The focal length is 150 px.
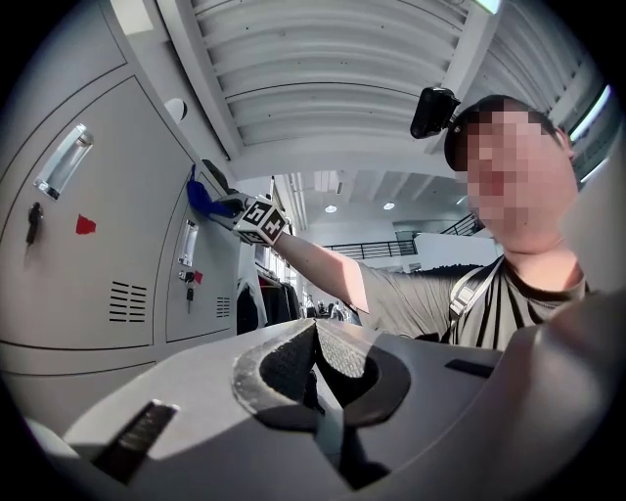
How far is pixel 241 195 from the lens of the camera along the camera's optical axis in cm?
33.6

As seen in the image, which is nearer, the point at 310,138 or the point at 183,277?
the point at 183,277

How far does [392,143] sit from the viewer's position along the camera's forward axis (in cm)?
116.7

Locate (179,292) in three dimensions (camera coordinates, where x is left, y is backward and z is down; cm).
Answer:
(28.5, -24.4, 9.3)

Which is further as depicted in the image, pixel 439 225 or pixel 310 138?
pixel 439 225

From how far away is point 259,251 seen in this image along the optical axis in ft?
5.995

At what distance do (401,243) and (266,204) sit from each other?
23.529 ft

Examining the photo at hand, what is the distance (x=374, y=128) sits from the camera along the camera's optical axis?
1120mm

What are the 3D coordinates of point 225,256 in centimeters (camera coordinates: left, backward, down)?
(28.8, -44.2, 2.7)

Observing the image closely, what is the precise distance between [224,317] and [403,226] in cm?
756.6

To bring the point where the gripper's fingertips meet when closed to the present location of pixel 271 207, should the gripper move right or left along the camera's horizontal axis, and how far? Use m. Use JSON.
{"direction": "left", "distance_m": 0.088}

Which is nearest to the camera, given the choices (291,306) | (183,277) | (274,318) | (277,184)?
(183,277)

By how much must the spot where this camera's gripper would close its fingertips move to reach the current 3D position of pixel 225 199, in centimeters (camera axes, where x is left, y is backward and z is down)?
(23.0, -22.0, -17.8)

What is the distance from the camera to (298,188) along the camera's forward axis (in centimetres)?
448.1

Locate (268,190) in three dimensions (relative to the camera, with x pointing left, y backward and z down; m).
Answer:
(0.783, -2.415, -1.015)

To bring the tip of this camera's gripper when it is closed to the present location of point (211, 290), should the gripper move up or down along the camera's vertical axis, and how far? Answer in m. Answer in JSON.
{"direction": "down", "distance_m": 0.063}

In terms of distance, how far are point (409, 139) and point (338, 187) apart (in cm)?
362.3

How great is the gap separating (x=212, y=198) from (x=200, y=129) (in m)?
0.902

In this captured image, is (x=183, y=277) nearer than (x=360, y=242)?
Yes

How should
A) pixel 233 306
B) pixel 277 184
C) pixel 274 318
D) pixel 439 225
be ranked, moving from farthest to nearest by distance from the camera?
pixel 439 225
pixel 277 184
pixel 274 318
pixel 233 306

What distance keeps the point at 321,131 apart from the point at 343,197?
165.73 inches

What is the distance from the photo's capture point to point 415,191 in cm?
489.3

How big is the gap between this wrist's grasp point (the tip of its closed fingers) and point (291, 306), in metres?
1.529

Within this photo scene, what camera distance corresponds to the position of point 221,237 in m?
0.426

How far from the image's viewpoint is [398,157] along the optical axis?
1.160 metres

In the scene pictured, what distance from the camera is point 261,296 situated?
1037 mm

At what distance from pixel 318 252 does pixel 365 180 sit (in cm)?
503.1
